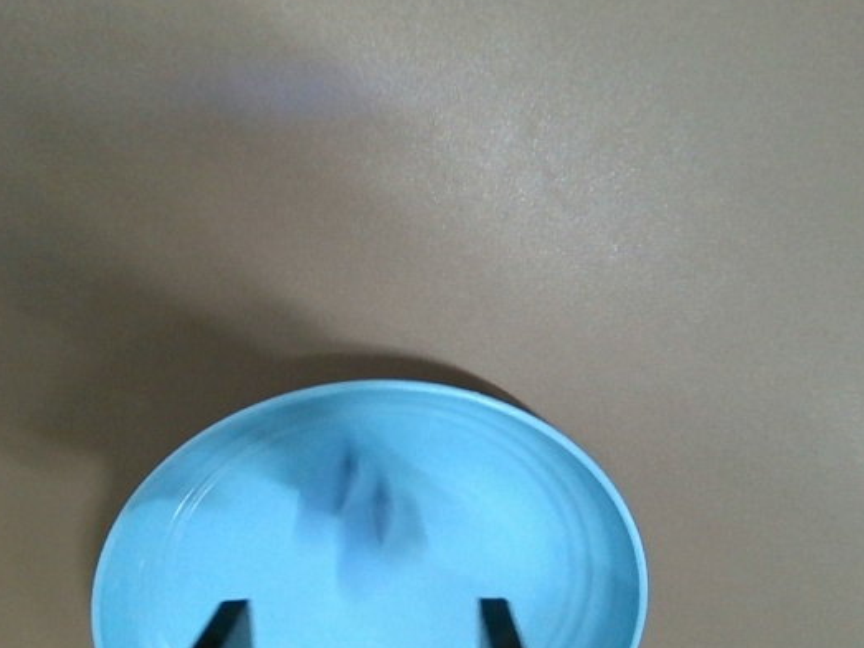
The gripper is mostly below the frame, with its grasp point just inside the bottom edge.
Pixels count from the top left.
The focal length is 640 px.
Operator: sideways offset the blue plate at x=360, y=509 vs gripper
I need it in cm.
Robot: 0.5 centimeters to the left.
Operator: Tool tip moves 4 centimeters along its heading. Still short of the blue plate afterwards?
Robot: Yes.
